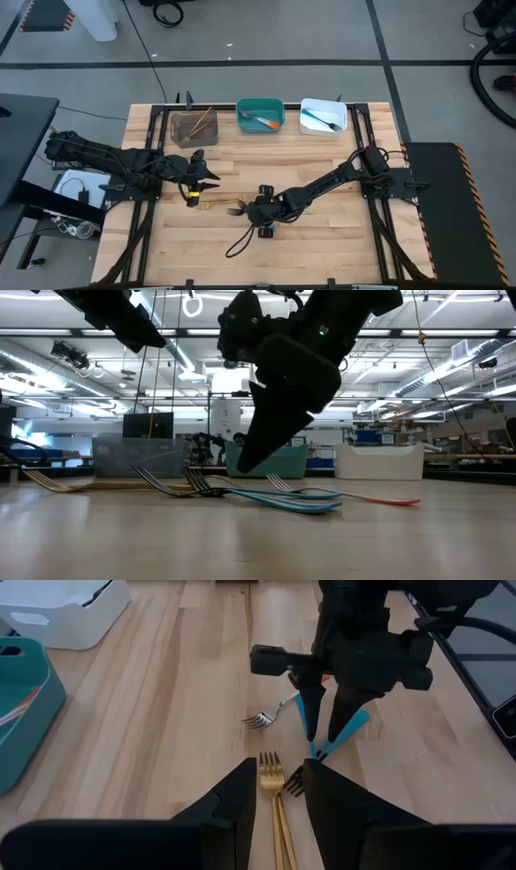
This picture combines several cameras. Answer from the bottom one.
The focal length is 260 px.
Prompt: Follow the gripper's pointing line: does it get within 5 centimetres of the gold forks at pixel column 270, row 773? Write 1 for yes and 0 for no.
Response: 0

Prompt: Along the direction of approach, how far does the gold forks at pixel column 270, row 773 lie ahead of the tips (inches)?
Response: 6.4 inches

